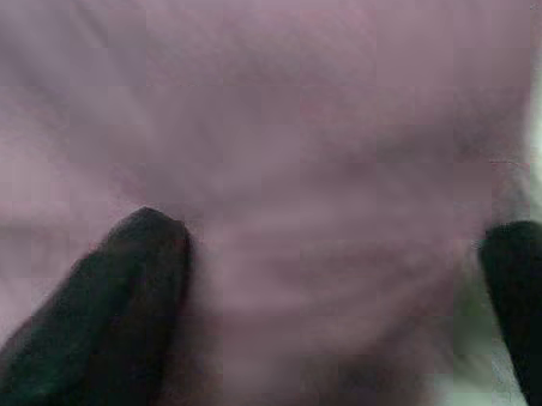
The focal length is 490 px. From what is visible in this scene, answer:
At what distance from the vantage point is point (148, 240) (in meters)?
0.08

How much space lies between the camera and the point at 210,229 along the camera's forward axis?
0.09 meters

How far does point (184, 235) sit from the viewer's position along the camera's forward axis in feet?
0.32

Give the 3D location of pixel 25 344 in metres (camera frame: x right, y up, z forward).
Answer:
(-0.029, -0.017, 0.059)

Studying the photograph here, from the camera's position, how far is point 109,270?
0.07m

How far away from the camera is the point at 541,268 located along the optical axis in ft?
0.25

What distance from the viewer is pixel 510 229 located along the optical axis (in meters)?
0.08

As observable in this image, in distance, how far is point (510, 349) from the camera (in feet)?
0.28

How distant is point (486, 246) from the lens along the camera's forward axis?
3.37 inches

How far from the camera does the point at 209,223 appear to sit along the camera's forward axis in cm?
9.4
